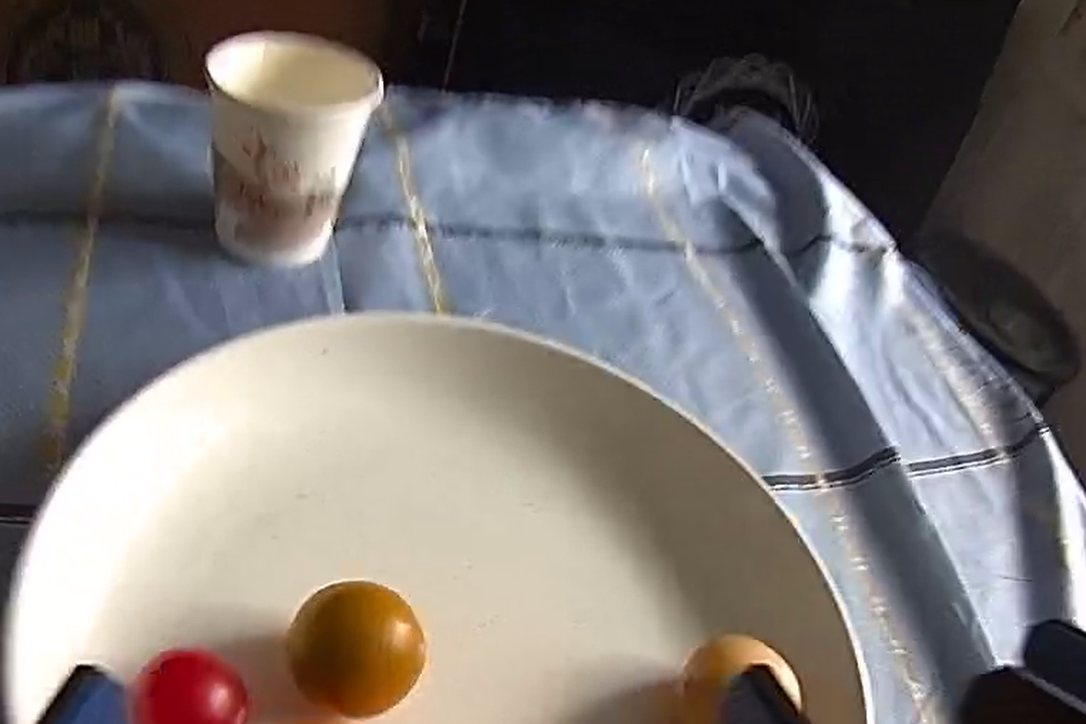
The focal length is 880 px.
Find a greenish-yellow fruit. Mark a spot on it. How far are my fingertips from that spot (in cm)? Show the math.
Where the fingertips would meet: at (418, 680), depth ≈ 13.1 cm
Greenish-yellow fruit: at (357, 649), depth ≈ 22.0 cm
Ahead = object depth - fingertip depth = 22.0 - 13.1 = 8.9 cm
Right of the fingertips ≈ -1.6 cm
Down from the fingertips ≈ 1.6 cm
Straight-line distance = √(ahead² + right² + down²) = √(8.9² + (-1.6)² + 1.6²) = 9.2 cm
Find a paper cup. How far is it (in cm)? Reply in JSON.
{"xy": [292, 147], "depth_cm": 32.9}
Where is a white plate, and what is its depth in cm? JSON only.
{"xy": [435, 439], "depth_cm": 31.4}
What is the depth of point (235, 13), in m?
1.05
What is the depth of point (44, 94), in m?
0.42
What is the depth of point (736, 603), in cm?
29.0
